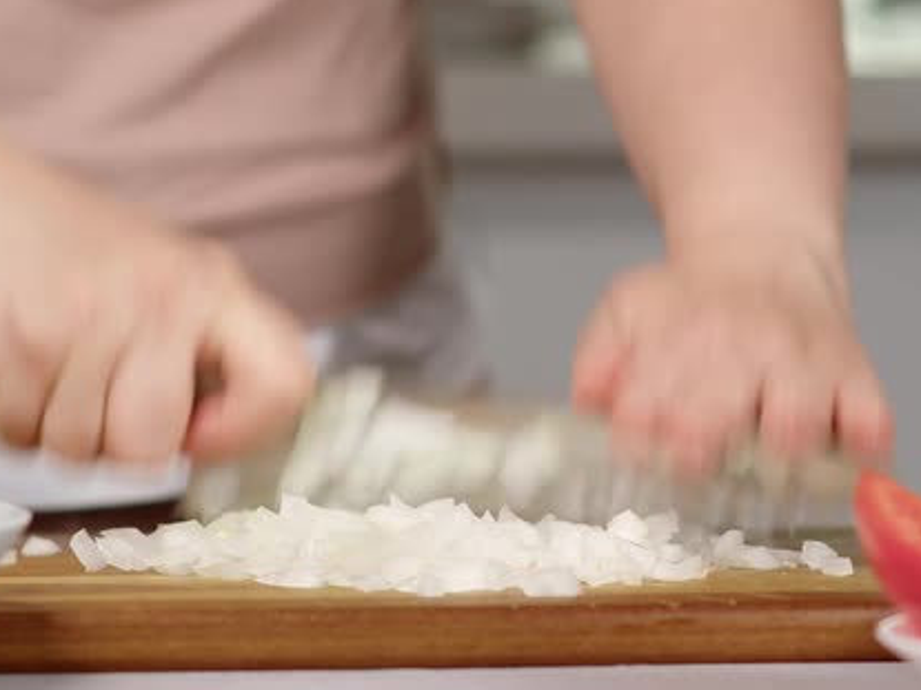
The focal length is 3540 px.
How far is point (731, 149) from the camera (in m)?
1.242
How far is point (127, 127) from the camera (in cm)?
137.9
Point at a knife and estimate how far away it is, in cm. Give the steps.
Pixel: (507, 469)
Opposite edges: (200, 469), (846, 489)
Span in the image = √((846 - 200)² + (489 - 469)²) = 646 px
Physical span ≈ 21.0 cm
Distance = focal length · physical span / span in the image = 3540 · 21.0 / 646 = 115.1 cm
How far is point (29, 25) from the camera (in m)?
1.360
